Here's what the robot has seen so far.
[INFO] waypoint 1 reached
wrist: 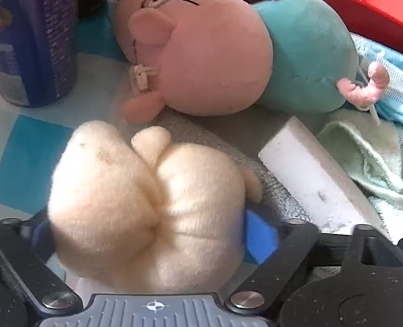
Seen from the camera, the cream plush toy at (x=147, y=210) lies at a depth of 11.6 cm.
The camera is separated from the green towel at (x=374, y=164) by 17.7 cm.
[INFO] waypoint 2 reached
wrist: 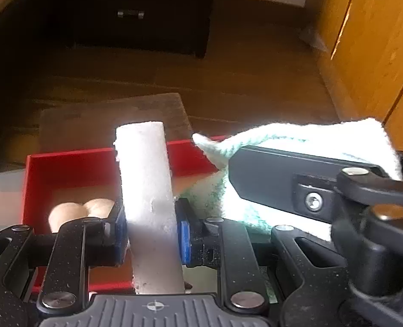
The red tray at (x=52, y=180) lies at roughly 41.5 cm from the camera.
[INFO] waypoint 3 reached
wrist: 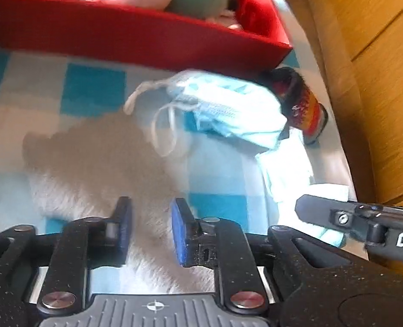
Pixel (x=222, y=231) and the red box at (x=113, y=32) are 21.3 cm apart.
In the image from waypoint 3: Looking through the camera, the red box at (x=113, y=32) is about 24.5 cm away.
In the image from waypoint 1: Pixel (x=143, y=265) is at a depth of 11.5 cm.
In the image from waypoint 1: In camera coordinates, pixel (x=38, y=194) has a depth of 15.9 cm.
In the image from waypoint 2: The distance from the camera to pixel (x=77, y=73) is 100.1 cm.
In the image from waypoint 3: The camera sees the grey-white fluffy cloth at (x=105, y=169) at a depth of 24.0 cm.
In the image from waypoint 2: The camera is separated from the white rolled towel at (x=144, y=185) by 10.7 cm.
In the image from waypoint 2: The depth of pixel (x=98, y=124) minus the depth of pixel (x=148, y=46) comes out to -55.2 cm.
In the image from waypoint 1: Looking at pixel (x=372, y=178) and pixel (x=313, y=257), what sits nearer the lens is pixel (x=313, y=257).
